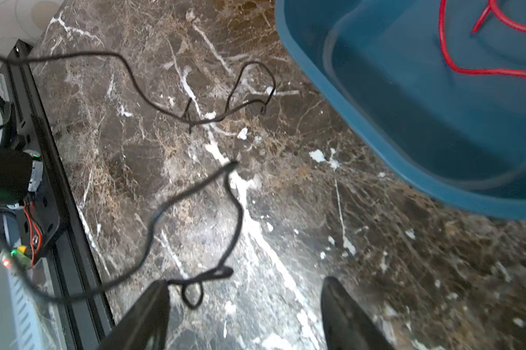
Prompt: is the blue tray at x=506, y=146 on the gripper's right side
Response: yes

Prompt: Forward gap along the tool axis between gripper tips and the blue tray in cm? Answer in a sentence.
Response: Ignoring sideways offset, the blue tray is ahead of the fingertips along the gripper's axis by 5.5 cm.

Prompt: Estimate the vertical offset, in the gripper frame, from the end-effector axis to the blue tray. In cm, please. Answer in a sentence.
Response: For the arm to point straight at the blue tray, its up/down shift in the gripper's own frame is 2.6 cm up.

